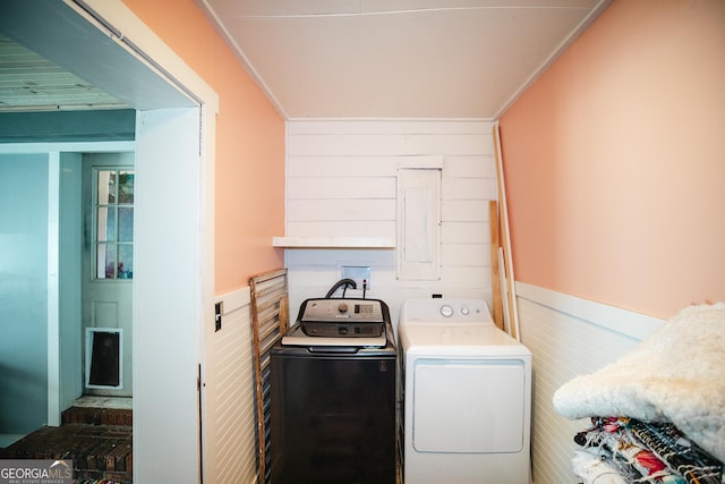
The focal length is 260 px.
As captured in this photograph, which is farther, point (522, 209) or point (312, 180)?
point (312, 180)

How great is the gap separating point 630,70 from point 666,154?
1.17ft

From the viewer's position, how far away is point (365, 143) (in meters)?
2.01

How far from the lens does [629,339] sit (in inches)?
36.5

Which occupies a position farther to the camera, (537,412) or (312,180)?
(312,180)

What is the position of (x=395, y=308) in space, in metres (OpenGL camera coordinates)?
(0.26, -0.51, -1.99)

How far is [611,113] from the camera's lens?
3.30 feet

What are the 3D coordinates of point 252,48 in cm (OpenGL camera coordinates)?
(-54, 96, -128)

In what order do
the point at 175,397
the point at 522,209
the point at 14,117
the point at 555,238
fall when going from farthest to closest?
the point at 14,117 > the point at 522,209 > the point at 555,238 > the point at 175,397

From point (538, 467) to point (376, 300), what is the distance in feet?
4.22

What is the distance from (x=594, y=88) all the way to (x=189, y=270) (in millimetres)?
1801

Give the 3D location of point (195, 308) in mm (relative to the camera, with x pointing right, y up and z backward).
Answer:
(-647, -259, -1004)

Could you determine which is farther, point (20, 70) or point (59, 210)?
point (59, 210)

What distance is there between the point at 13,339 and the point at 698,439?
3749 millimetres

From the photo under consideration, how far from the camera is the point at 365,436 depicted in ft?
4.45

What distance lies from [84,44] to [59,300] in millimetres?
2319

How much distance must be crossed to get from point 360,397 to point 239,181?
1.27 meters

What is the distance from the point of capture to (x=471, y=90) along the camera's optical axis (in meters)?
1.62

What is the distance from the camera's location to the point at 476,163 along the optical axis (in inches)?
78.5

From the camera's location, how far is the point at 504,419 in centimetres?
133

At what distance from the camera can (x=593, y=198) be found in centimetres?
110

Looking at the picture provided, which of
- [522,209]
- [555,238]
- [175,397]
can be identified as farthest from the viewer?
[522,209]

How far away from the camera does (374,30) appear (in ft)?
3.82
